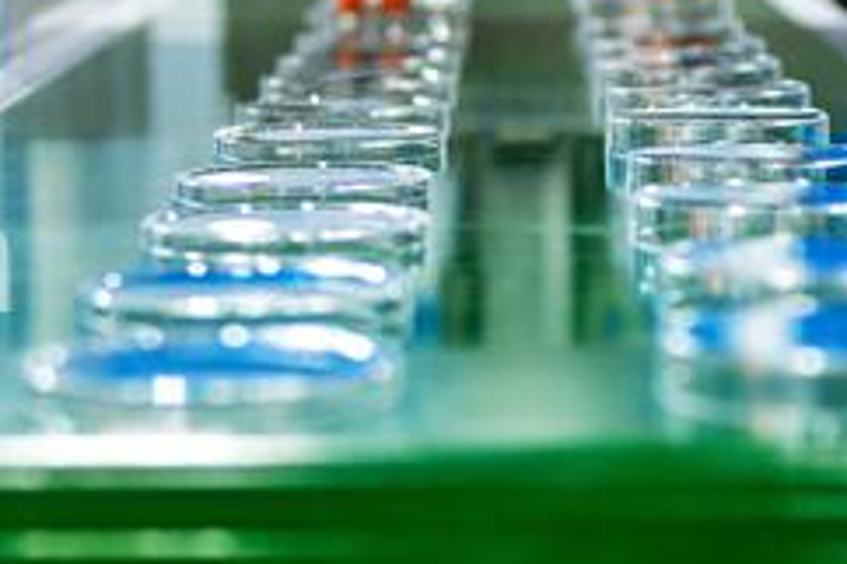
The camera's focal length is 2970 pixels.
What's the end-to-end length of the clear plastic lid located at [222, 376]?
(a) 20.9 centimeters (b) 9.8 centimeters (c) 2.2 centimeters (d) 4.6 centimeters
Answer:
b
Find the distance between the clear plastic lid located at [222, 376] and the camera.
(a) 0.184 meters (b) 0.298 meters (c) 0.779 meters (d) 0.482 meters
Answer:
c
